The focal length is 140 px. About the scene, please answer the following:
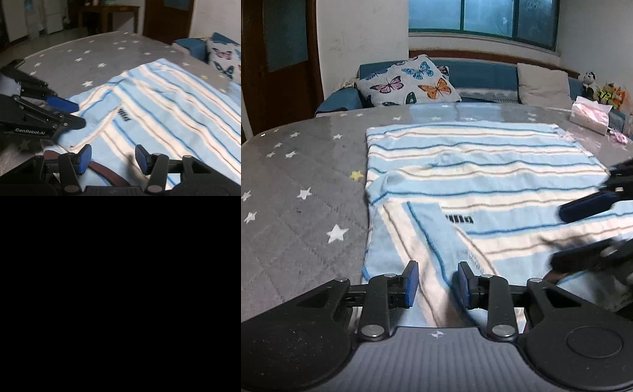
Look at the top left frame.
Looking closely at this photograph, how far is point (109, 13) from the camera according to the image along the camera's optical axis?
8.478ft

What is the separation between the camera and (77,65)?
391 millimetres

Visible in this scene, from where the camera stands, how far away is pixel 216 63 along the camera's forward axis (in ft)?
3.620

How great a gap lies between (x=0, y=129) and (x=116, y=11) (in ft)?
7.356

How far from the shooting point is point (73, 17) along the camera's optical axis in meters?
3.596

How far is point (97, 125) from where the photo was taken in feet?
0.698

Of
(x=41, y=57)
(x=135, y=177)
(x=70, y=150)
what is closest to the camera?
(x=135, y=177)

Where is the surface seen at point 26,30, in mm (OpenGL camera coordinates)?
(-2762, 2139, -3216)

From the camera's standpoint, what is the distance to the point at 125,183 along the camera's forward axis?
0.476ft

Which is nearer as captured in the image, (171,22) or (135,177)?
(135,177)

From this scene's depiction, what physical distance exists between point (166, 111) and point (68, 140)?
0.179m

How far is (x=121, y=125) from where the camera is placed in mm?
224

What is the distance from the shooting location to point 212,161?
0.571 feet

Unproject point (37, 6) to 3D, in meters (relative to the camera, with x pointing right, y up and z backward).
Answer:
(-2.353, 2.790, -2.998)

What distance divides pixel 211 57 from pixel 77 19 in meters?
3.643

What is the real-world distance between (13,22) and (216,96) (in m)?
4.708

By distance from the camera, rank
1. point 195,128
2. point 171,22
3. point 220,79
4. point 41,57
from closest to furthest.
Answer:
point 195,128, point 220,79, point 41,57, point 171,22

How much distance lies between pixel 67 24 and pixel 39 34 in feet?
3.040

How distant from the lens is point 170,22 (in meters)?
1.974

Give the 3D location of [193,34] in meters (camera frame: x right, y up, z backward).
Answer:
(1.020, 0.904, -1.647)

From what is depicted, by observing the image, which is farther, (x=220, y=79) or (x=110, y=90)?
(x=220, y=79)

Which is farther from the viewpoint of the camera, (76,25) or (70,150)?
(76,25)

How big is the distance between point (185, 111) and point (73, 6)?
4.444 metres
